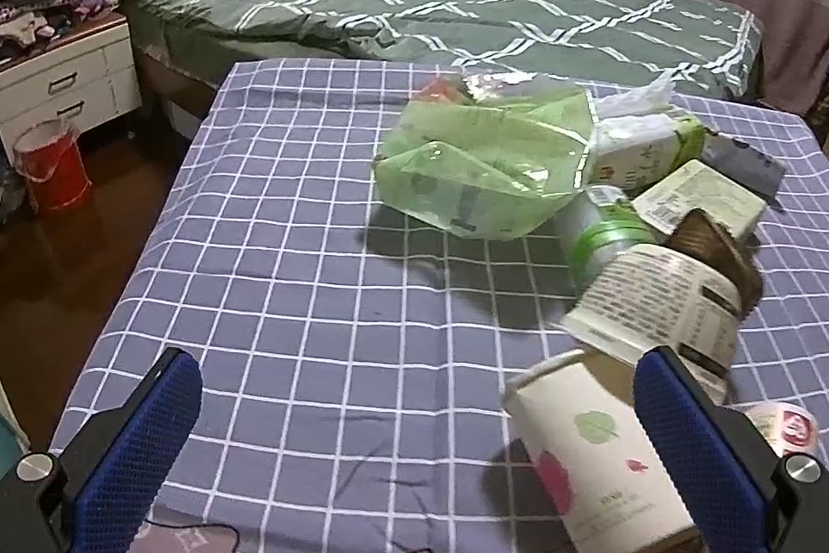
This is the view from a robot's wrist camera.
object width the green plastic bag: 13.5 centimetres.
the green plastic bag z-depth: 30.6 centimetres.
